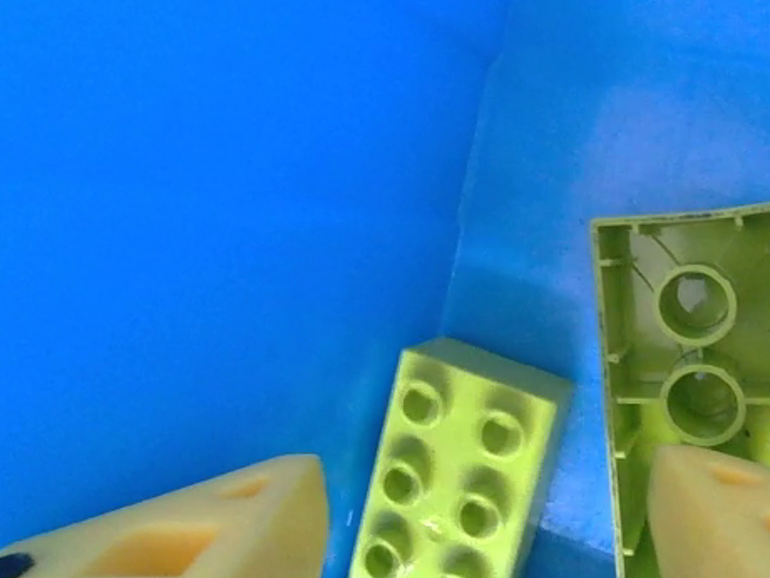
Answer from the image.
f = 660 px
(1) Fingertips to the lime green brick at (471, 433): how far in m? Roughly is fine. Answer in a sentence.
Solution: Distance from the claw tips to the lime green brick at (471, 433) is estimated at 0.03 m.
